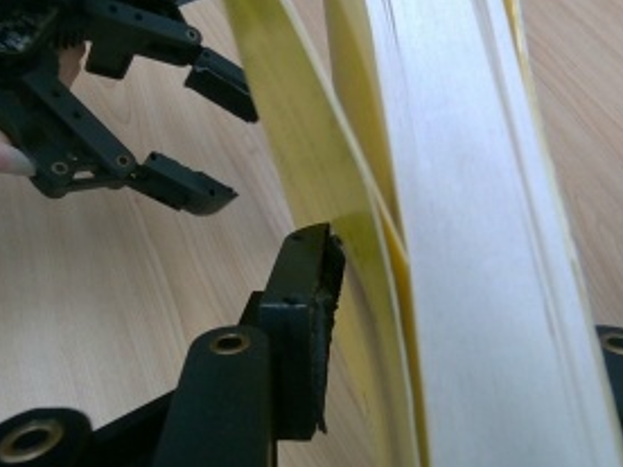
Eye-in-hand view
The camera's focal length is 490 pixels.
point <558, 21> vs point <278, 353> farther: point <558, 21>
depth reading for point <150, 102>: 363 millimetres
depth to point <136, 384>: 271 millimetres
lens-to-point <606, 12> distance: 351 millimetres
distance camera to point <610, 307>: 254 millimetres
